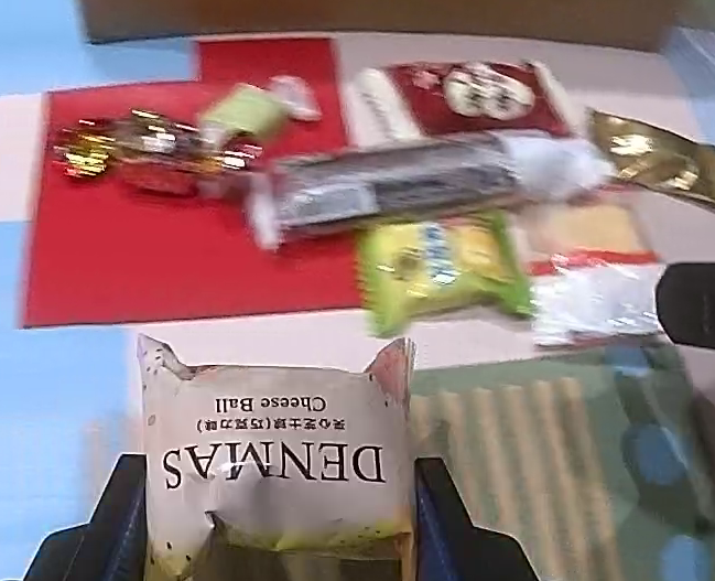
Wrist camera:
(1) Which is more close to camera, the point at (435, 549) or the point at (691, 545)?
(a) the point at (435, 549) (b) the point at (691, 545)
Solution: a
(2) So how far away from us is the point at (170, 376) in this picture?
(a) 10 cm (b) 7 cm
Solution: a
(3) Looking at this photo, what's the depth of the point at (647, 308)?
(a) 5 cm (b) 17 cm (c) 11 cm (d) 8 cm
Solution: b
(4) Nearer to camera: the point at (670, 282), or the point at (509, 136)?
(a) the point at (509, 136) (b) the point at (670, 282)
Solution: b
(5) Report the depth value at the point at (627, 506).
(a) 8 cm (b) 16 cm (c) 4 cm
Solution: b
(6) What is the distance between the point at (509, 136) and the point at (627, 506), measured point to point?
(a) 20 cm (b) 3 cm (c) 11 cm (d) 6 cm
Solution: c
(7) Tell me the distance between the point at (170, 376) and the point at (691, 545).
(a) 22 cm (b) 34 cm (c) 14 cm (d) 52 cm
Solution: c
